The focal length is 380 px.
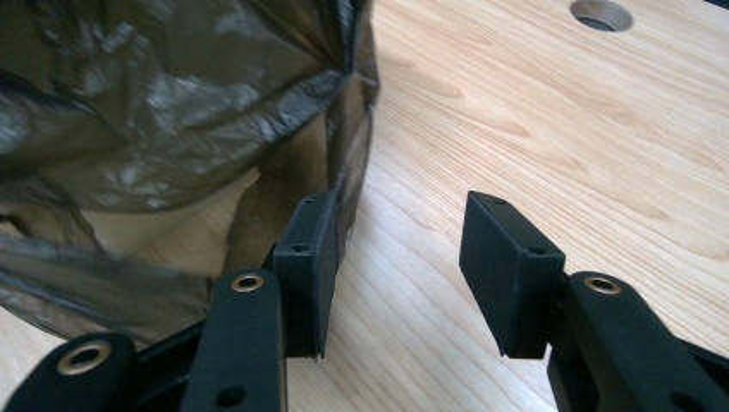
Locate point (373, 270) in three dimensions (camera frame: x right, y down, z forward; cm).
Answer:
(0.5, 3.1, 17.7)

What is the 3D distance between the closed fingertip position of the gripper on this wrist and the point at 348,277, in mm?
70

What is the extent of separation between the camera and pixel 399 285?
174mm

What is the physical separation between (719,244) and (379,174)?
178mm

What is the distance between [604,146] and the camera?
0.735ft

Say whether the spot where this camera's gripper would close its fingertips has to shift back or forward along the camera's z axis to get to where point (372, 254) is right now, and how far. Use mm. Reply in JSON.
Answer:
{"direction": "forward", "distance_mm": 69}

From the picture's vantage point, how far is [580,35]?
286mm

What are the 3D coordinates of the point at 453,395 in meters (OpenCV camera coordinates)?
(0.036, 0.076, 0.149)

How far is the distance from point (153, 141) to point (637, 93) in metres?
0.307

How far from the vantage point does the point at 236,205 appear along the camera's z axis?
0.637 ft

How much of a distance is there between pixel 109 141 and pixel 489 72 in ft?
0.781

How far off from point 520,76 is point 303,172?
17.0 cm

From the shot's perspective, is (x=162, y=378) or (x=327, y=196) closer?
(x=162, y=378)

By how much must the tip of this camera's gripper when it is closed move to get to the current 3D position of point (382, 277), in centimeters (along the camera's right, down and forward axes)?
(0.0, 2.7, 6.3)

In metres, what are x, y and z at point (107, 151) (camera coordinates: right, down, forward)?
(-0.135, -0.028, 0.196)

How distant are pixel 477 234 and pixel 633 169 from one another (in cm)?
18.4

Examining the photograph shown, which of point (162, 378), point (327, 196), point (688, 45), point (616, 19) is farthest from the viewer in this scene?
point (616, 19)

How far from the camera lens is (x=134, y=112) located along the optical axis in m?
0.208

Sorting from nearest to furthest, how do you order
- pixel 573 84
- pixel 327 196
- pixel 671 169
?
pixel 327 196 < pixel 671 169 < pixel 573 84

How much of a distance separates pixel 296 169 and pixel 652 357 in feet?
0.550

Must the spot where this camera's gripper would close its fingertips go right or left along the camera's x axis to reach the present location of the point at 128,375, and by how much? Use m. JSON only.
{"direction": "left", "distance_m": 0.044}

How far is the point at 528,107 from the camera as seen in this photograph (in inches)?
9.47

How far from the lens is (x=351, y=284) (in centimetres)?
17.3

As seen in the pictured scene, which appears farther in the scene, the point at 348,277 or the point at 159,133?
the point at 159,133

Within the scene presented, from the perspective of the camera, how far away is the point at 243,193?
198 mm

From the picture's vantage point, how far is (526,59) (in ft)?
0.879

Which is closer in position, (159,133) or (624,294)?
(624,294)
